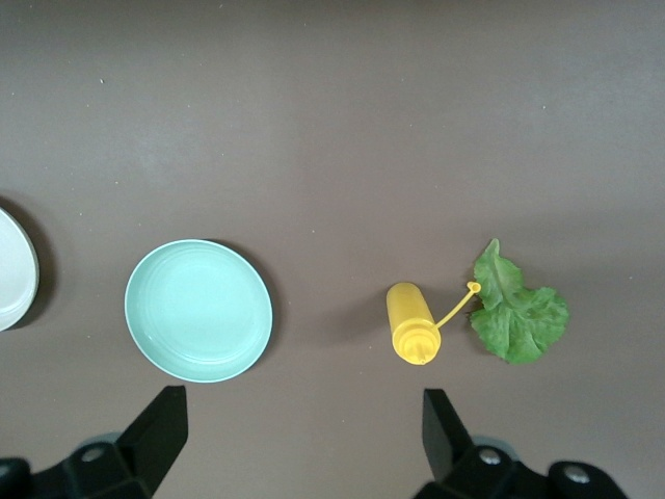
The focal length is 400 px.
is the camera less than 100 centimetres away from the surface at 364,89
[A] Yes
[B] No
[A] Yes
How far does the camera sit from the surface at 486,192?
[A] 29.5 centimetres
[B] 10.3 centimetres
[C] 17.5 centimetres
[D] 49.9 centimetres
[D] 49.9 centimetres
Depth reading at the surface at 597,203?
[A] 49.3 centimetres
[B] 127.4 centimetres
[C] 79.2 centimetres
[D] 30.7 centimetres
[A] 49.3 centimetres
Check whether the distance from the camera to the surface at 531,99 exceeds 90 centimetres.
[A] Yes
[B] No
[B] No
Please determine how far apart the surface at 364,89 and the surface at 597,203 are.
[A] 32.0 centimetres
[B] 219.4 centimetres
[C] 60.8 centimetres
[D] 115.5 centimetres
[A] 32.0 centimetres
